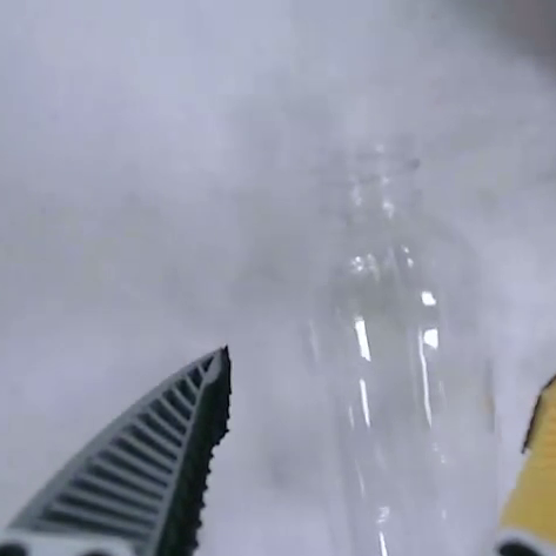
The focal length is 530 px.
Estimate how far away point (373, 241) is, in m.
0.133
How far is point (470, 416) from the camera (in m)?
0.147
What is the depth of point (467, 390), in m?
0.145
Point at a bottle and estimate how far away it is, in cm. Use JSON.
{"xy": [395, 335], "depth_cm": 14.0}
